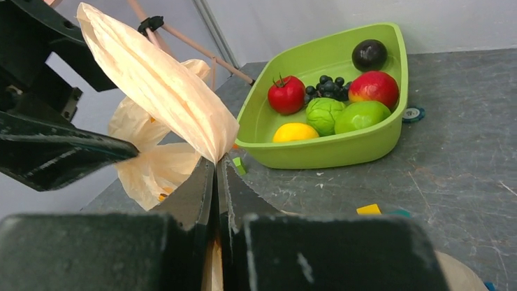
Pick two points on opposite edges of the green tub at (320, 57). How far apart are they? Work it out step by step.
True size ≈ 27.7 cm
Opposite edges: (239, 114), (407, 86)
Apparent size = √((407 − 239)² + (114 − 86)²) = 170 px
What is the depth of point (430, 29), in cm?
56.0
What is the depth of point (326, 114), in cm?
48.5
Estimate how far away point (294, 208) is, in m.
0.443
